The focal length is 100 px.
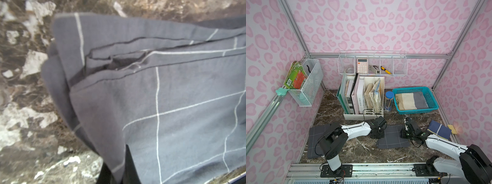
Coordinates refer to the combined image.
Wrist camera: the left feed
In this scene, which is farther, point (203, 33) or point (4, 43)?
point (203, 33)

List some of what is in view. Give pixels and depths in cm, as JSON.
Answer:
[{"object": "pillowcase", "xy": [173, 98], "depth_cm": 9.7}]

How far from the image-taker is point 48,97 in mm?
77

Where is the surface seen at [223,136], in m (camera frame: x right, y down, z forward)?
(0.128, 0.054, 0.137)

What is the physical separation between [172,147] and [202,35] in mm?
108

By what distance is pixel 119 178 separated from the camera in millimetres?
62

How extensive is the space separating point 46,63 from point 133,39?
0.217ft

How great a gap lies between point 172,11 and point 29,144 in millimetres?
158

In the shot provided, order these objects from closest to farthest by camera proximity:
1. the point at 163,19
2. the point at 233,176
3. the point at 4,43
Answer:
the point at 4,43, the point at 163,19, the point at 233,176

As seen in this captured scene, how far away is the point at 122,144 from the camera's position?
85mm

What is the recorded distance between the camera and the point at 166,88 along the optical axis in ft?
0.303

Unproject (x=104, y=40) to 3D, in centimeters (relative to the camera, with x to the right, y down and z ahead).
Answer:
(-1.4, -3.6, 7.7)

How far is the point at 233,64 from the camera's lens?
106 mm

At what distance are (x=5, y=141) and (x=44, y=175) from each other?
43 mm

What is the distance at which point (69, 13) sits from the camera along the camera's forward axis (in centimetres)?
6.8

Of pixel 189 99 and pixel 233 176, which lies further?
pixel 233 176

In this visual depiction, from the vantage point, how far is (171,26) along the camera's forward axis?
88 mm

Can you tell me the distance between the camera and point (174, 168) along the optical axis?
4.98 inches
